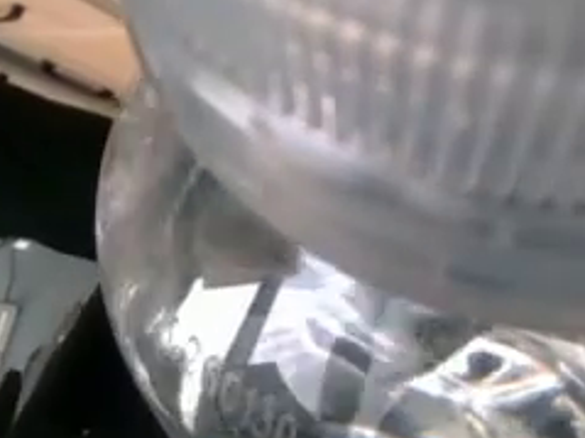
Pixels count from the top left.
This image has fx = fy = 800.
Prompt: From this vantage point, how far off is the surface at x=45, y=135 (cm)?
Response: 135.4 centimetres

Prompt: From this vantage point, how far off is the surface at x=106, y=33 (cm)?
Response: 90.7 centimetres

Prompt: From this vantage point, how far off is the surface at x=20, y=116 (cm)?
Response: 131.5 centimetres

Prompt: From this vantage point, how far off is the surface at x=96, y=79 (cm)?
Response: 120.9 centimetres

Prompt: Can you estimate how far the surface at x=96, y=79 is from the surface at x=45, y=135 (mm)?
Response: 200 millimetres

